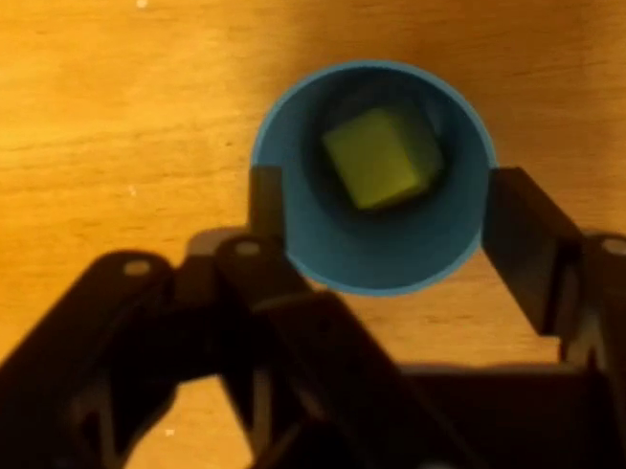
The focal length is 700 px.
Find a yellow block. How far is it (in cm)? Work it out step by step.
Pixel: (376, 162)
Opposite edges: (339, 178), (429, 135)
Apparent size = sqrt((429 - 339)**2 + (178 - 135)**2) = 100 px
True size ~ 4.1 cm
Depth = focal length * true size / apparent size = 700 * 4.1 / 100 = 28.7 cm
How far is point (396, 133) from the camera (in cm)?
27.7
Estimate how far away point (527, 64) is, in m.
0.278
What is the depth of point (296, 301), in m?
0.101
